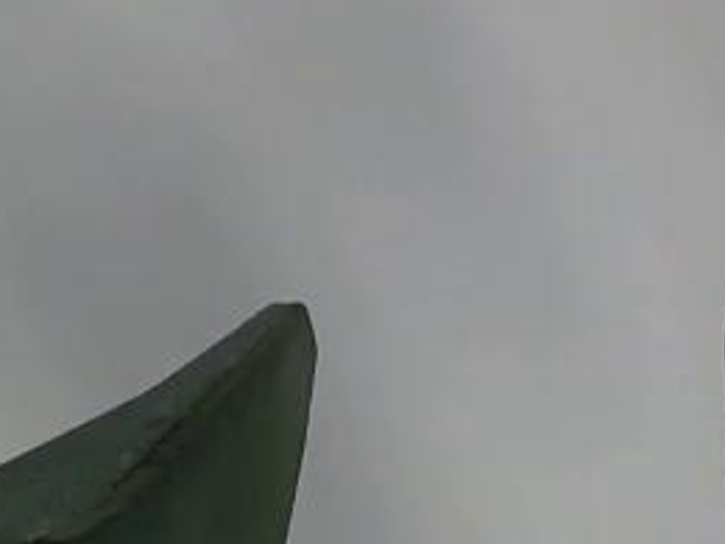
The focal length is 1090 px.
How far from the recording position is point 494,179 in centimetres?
30.2

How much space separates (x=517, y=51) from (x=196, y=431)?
21.6cm

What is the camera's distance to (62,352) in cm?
32.8

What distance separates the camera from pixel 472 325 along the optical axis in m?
0.31

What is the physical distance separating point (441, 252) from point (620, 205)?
0.05 m

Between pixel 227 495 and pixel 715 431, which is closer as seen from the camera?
pixel 227 495

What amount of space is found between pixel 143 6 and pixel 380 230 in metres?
0.09

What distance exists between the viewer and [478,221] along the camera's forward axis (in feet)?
0.99

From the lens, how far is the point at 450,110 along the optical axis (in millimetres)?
303

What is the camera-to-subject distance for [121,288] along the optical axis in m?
0.32

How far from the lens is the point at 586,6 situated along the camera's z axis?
29.4 centimetres

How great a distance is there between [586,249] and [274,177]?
3.55 inches

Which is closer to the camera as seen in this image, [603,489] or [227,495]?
[227,495]

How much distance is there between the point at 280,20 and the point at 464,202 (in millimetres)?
73

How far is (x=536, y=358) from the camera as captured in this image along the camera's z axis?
11.92 inches

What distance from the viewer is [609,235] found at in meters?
0.30

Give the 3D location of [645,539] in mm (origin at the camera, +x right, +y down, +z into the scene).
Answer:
(79, 75, 300)

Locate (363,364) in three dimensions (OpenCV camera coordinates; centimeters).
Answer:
(0.1, 2.6, 31.2)

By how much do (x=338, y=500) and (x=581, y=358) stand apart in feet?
0.26

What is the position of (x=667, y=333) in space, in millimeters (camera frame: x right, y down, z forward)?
(85, 17, 295)
